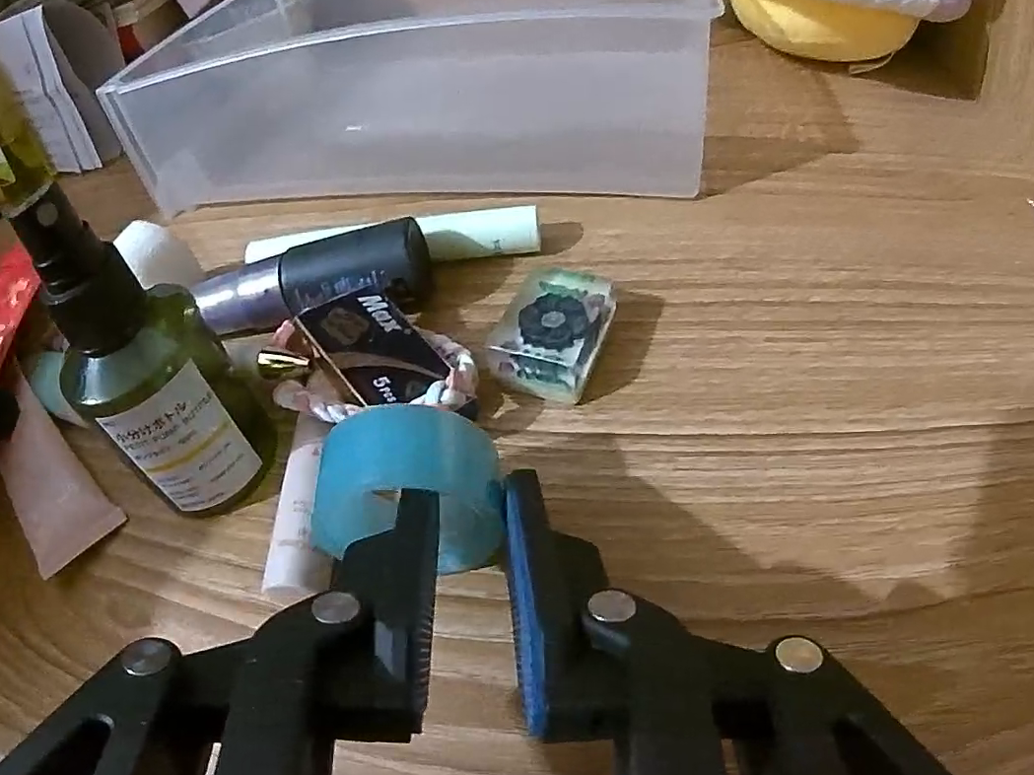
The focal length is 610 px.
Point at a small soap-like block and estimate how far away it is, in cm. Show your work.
Position in the image: (547, 341)
Edge pixels: (504, 312), (600, 350)
Span in pixels = √((600 − 504)² + (350 − 312)²) = 103 px
Physical span ≈ 2.8 cm
Depth = focal length × physical span ÷ span in pixels = 610 × 2.8 ÷ 103 = 16.6 cm
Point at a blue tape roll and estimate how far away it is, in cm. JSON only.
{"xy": [377, 453], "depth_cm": 11.0}
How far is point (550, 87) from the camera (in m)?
0.188
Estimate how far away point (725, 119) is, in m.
0.244
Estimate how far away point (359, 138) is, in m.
0.225
